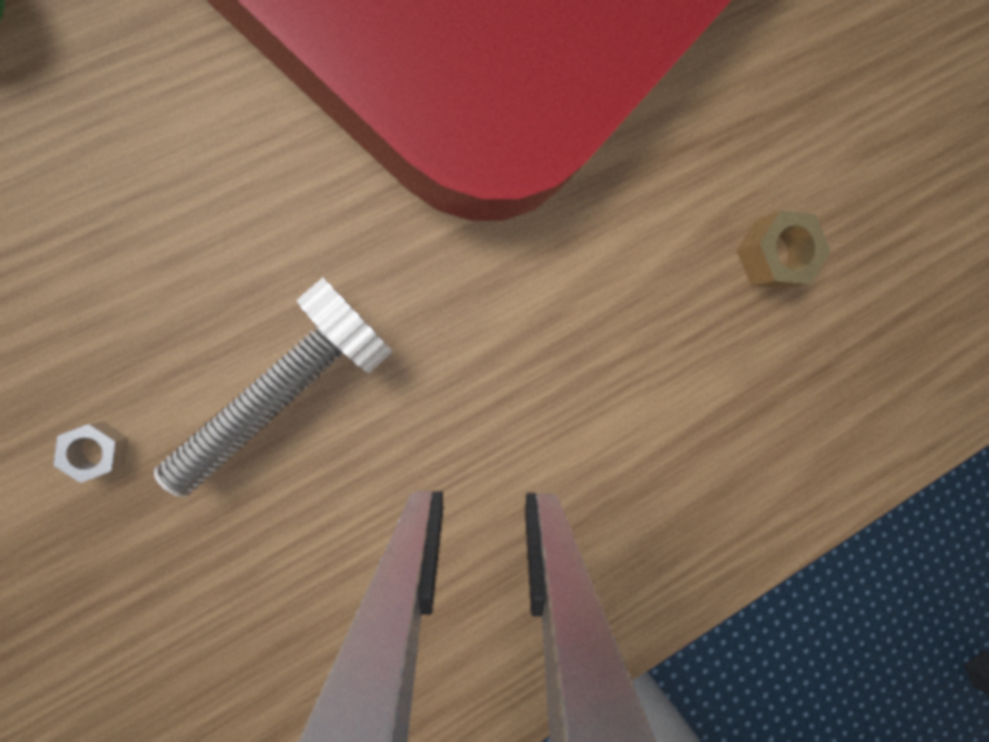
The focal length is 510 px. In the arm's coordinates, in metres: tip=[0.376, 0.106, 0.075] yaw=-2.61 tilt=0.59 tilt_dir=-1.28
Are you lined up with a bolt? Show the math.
Bolt: at (275, 388)
Going straight down, the gripper lands at: (447, 431)
Gap right in the picture ≈ -0.065 m
Gap up in the picture ≈ 0.020 m
Picture right, in the arm's axes = (cos(yaw), sin(yaw)) = (cos(-2.61), sin(-2.61)) = (-0.862, -0.507)
Picture up, in the arm's axes = (-sin(yaw), cos(yaw)) = (0.507, -0.862)
Move = gap right × picture right + gap up × picture up = -0.065 × (-0.862, -0.507) + 0.020 × (0.507, -0.862) = (0.066, 0.016) m
Target = tip + move = (0.376, 0.106) + (0.066, 0.016) = (0.442, 0.122) m
Length of the move = √(0.066² + 0.016²) = 0.068 m
Lined up (within 0.02 m)? 0.068 ≥ 0.02, so no
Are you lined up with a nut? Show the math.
Nut: at (76, 456)
Going straight down, the gripper lands at: (447, 431)
Gap right in the picture ≈ -0.142 m
Gap up in the picture ≈ -0.009 m
Picture right, in the arm's axes = (cos(yaw), sin(yaw)) = (cos(-2.61), sin(-2.61)) = (-0.862, -0.507)
Picture up, in the arm's axes = (-sin(yaw), cos(yaw)) = (0.507, -0.862)
Move = gap right × picture right + gap up × picture up = -0.142 × (-0.862, -0.507) + (-0.009) × (0.507, -0.862) = (0.118, 0.080) m
Target = tip + move = (0.376, 0.106) + (0.118, 0.080) = (0.494, 0.186) m
Length of the move = √(0.118² + 0.080²) = 0.143 m
Lined up (within 0.02 m)? 0.143 ≥ 0.02, so no
